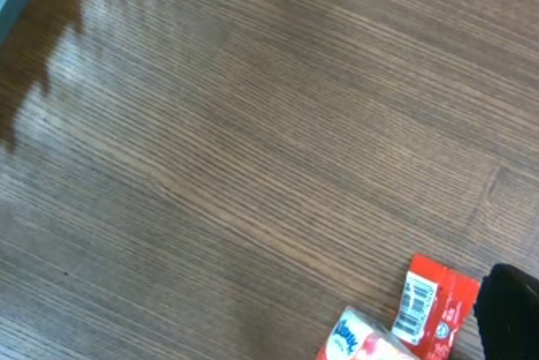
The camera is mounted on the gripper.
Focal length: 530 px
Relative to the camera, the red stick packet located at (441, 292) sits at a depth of 271 millimetres.
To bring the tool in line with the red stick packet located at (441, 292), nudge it right.
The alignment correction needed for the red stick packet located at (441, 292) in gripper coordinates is 115 millimetres right and 132 millimetres down.
